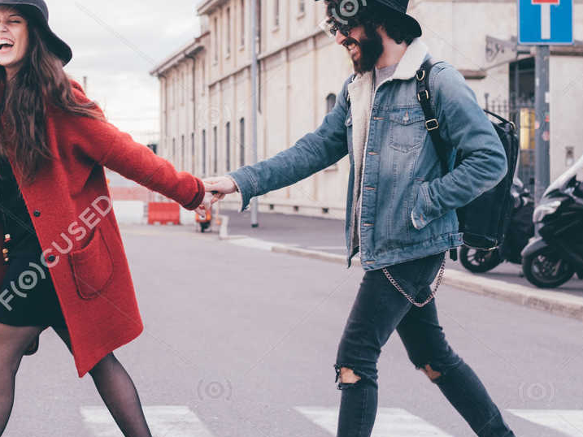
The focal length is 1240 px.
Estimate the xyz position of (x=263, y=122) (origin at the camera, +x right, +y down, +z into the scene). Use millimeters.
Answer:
(-986, -3345, 43052)

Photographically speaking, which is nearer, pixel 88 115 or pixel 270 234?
pixel 88 115

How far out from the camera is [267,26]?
42.2m

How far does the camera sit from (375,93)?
437 centimetres

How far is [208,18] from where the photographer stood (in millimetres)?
54047

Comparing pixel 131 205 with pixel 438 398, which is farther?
pixel 131 205

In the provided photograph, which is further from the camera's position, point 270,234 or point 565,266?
point 270,234

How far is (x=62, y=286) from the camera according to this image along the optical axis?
164 inches

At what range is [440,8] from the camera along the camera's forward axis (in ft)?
89.7

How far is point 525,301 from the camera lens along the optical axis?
12458 millimetres

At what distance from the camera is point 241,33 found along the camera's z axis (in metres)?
45.9

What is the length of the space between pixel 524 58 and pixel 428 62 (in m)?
20.1

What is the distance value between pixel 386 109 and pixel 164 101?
228ft

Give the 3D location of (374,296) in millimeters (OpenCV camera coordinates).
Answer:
(271, 256, 4220)

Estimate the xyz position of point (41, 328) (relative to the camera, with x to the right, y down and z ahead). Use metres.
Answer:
(-0.88, 0.39, 4.31)

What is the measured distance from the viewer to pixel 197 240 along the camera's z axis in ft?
84.8

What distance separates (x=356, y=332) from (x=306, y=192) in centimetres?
3403

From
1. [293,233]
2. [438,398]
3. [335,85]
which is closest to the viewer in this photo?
[438,398]

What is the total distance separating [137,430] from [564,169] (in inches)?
755

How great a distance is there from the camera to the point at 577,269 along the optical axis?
13.2 m

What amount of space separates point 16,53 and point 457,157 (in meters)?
1.56

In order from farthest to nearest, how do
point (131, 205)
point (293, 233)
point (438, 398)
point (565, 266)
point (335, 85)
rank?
1. point (131, 205)
2. point (335, 85)
3. point (293, 233)
4. point (565, 266)
5. point (438, 398)

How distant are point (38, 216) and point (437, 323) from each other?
1.43 meters
